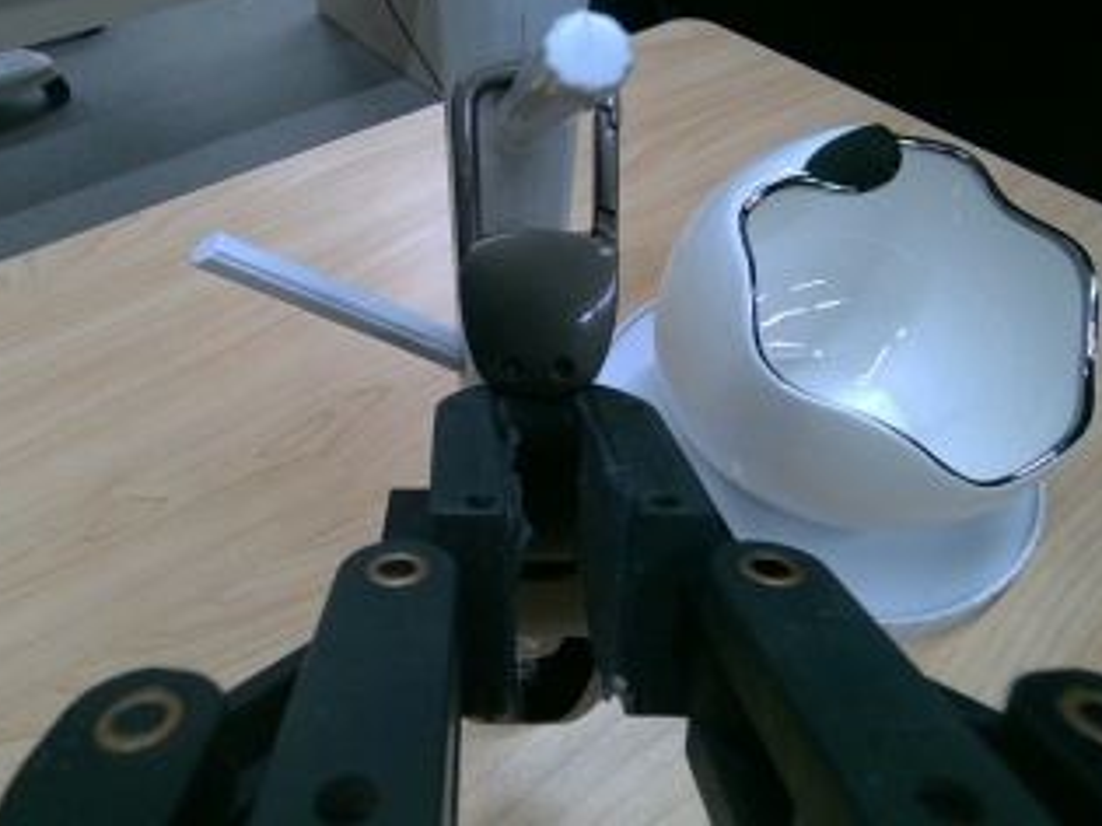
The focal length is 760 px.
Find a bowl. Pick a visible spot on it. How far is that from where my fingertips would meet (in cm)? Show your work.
Where the fingertips would meet: at (530, 449), depth ≈ 11.2 cm
Bowl: at (876, 337), depth ≈ 28.9 cm
Forward = object depth - fingertip depth = 28.9 - 11.2 = 17.7 cm
Right of the fingertips ≈ 14.9 cm
Down from the fingertips ≈ -3.2 cm
Straight-line distance = sqrt(forward^2 + right^2 + down^2) = sqrt(17.7^2 + 14.9^2 + (-3.2)^2) = 23.4 cm
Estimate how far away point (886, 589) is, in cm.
24.7
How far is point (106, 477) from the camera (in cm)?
29.5
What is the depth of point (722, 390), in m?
0.223
